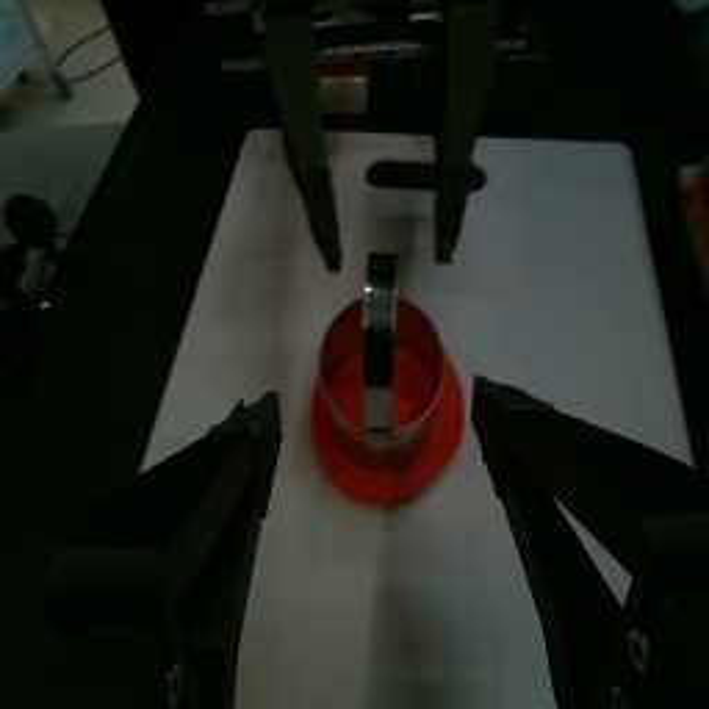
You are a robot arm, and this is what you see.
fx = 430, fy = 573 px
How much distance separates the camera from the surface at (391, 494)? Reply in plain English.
Relative to the camera, the surface at (391, 494) sits at a depth of 21.4 cm.
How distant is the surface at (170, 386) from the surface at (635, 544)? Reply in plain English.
The 3D distance between the surface at (635, 544) and the surface at (170, 386) comes to 23.3 cm.
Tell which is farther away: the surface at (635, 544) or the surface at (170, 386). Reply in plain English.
Of the pair the surface at (635, 544) and the surface at (170, 386), the one farther out is the surface at (170, 386).
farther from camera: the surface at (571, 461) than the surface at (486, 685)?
no
